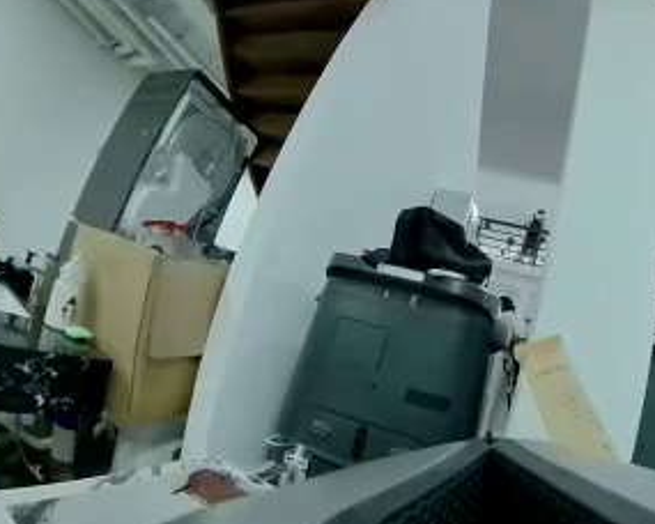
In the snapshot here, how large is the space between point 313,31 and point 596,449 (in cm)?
255.5

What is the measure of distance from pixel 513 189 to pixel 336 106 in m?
5.641

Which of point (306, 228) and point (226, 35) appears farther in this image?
point (226, 35)

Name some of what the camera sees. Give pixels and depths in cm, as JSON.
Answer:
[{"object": "tube", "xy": [559, 387], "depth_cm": 22.2}]

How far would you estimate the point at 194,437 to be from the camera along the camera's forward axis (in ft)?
3.455

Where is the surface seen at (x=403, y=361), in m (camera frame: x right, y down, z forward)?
(0.190, 0.269, 0.907)

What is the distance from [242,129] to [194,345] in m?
1.412

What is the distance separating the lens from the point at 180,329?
3.436 feet

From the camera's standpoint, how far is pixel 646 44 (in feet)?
1.749

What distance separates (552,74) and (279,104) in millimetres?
3791

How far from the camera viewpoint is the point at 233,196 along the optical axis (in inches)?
85.77

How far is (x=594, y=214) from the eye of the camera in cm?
49.7

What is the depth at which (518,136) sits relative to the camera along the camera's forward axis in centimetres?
517.8

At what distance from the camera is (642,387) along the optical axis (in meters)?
0.380

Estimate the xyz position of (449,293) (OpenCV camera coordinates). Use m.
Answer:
(0.317, 0.083, 0.892)

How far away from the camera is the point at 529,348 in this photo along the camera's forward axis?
266 millimetres

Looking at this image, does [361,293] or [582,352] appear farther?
[361,293]

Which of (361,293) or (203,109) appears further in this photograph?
(203,109)
